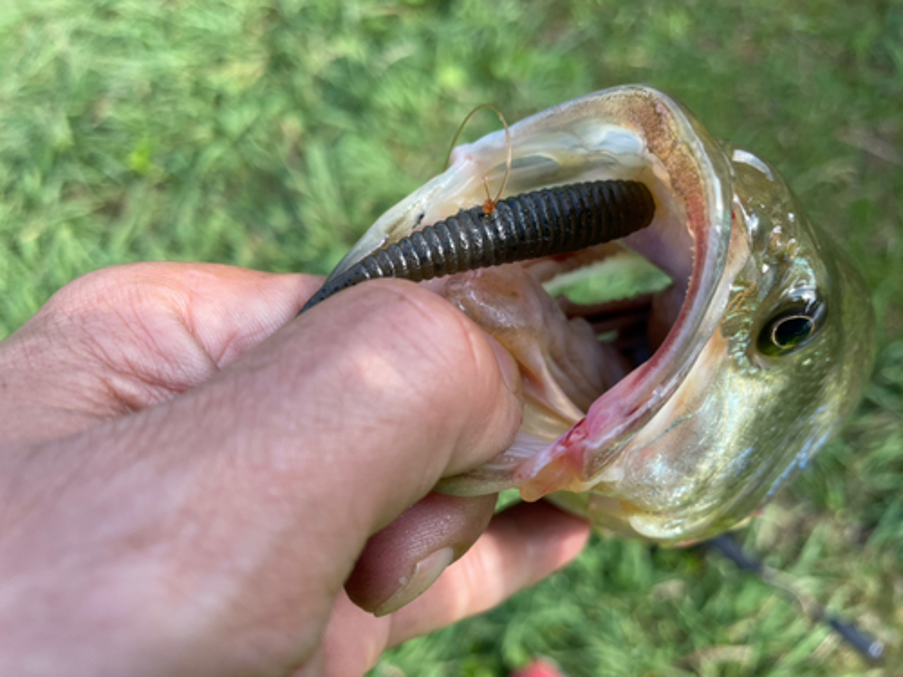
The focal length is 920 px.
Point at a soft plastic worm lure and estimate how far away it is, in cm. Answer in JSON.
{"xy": [508, 235], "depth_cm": 13.6}
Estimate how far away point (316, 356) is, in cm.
11.3
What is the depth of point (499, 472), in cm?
13.9
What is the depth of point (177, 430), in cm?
11.1
